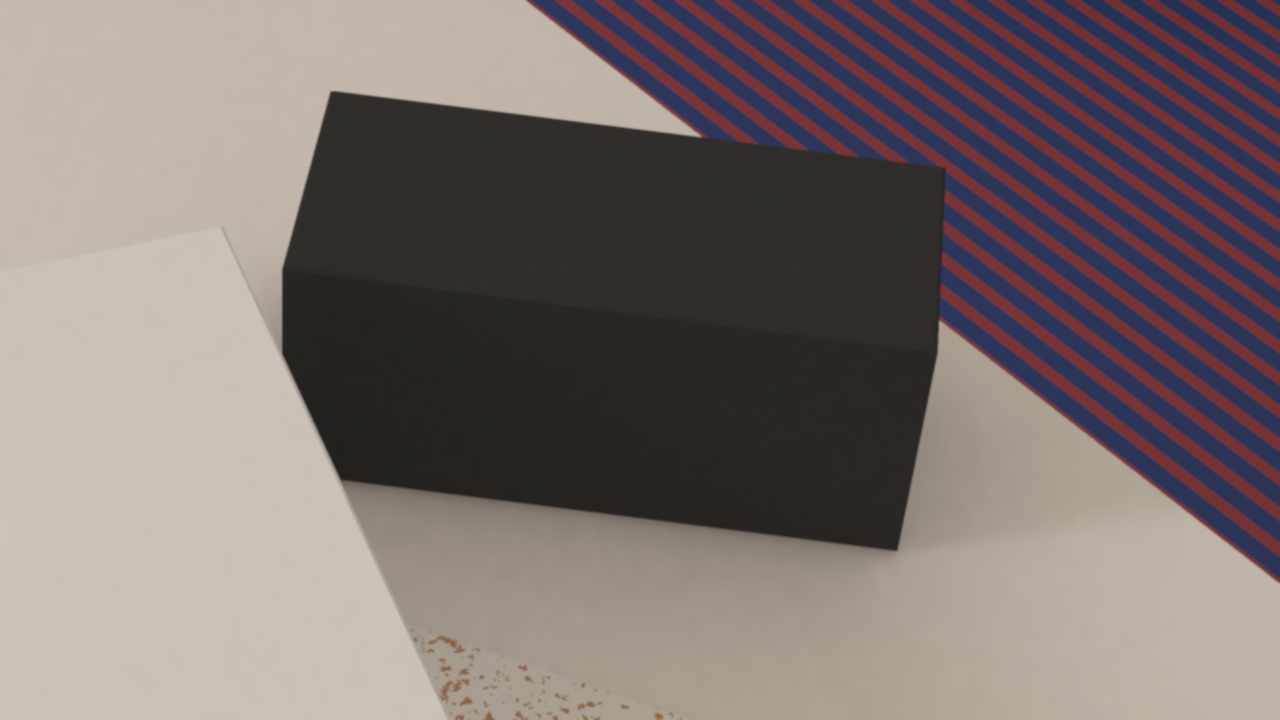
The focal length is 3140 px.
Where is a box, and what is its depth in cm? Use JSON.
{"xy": [615, 318], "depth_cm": 63.8}
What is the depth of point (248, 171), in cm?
75.1
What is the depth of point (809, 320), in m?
0.639
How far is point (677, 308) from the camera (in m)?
0.638
